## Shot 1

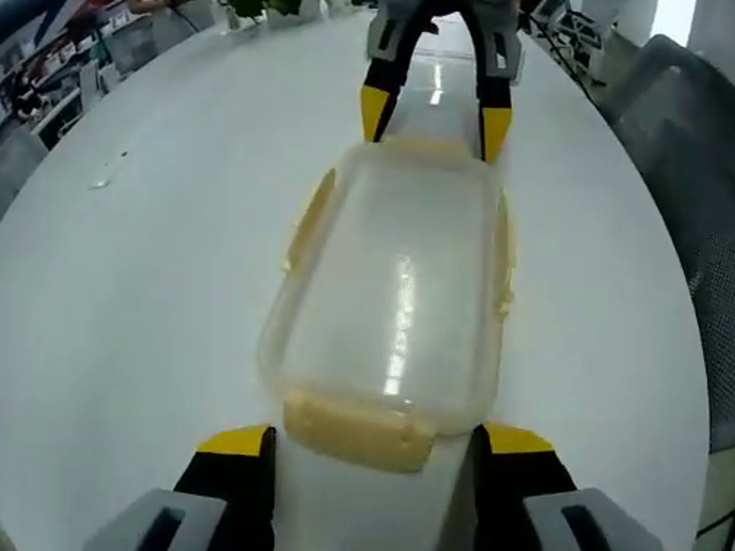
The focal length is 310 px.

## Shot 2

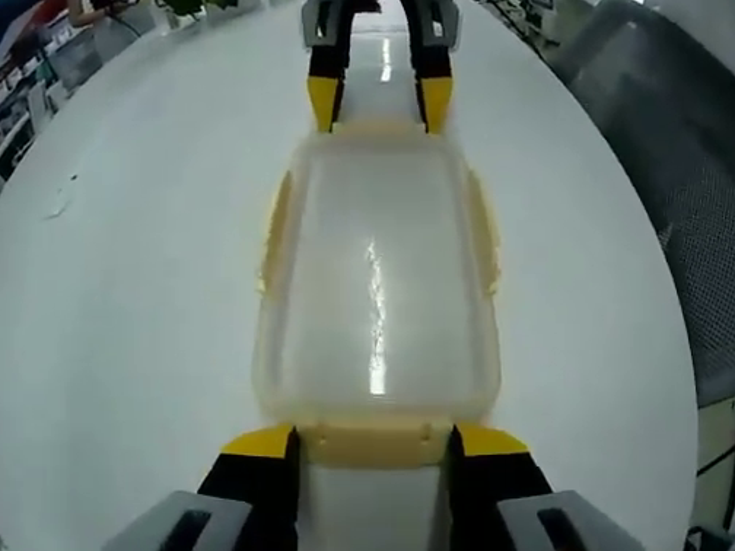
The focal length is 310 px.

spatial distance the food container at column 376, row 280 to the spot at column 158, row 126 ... 31.2 cm
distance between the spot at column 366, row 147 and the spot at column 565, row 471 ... 22.5 cm
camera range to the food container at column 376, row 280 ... 14.4 cm
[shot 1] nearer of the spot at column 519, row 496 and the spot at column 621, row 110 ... the spot at column 519, row 496
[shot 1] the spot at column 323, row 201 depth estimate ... 19.1 cm
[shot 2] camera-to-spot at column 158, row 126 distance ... 25.4 cm
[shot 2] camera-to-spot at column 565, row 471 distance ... 10.2 cm
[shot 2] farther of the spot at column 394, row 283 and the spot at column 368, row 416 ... the spot at column 394, row 283
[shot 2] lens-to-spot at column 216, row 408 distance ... 12.8 cm
